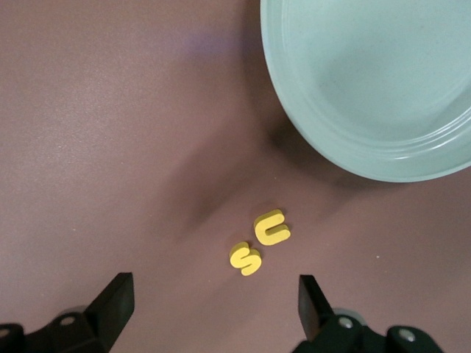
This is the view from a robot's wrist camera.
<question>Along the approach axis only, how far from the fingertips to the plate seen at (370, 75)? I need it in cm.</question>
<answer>3.3 cm</answer>
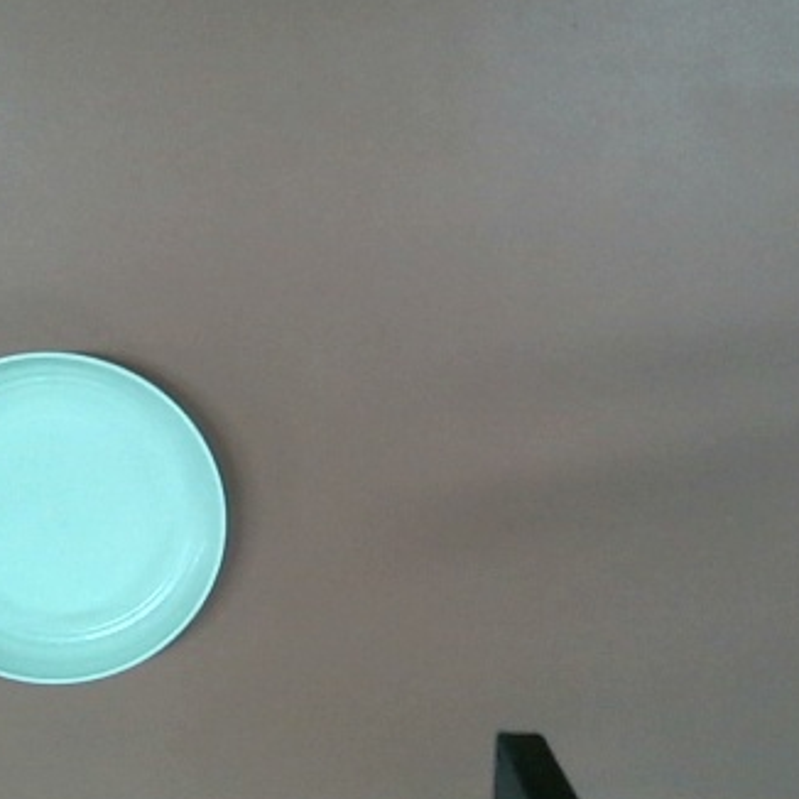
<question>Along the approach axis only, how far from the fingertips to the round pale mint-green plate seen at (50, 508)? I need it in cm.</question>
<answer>39.8 cm</answer>
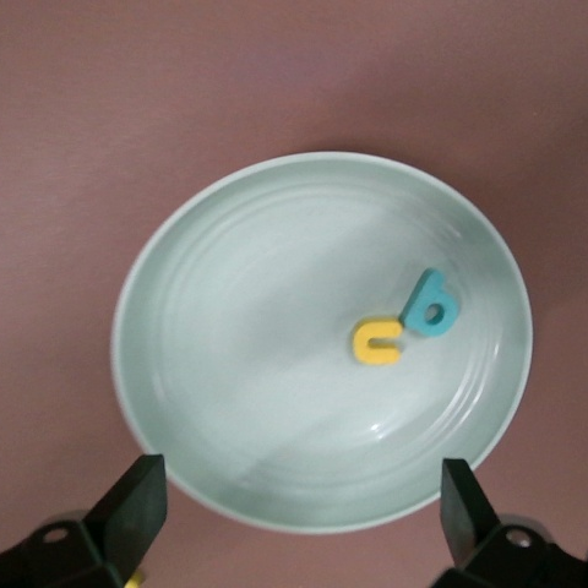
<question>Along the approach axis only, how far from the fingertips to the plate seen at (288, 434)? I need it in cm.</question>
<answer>9.5 cm</answer>
